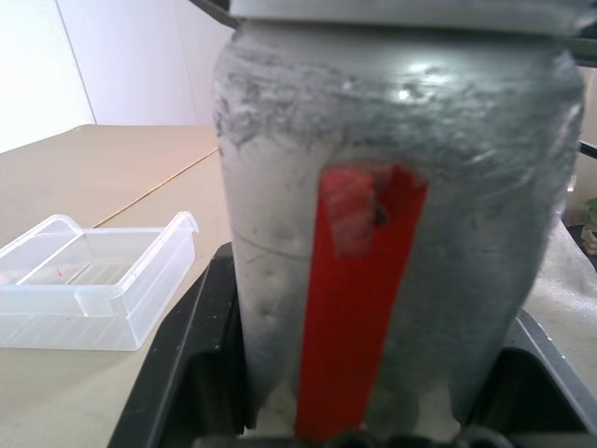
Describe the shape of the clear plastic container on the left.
It is a shallow, rectangular open-topped tray.
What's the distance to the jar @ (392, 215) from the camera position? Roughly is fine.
The camera sees the jar @ (392, 215) at a depth of 0.05 metres.
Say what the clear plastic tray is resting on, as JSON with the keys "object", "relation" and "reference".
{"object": "clear plastic tray", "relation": "on", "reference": "beige tabletop"}
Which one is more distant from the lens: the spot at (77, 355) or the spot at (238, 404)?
Of the spot at (77, 355) and the spot at (238, 404), the one with the larger depth is the spot at (77, 355).
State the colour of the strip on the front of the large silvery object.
The strip is red.
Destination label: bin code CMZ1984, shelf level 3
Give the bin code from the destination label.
The bin code is CMZ1984.
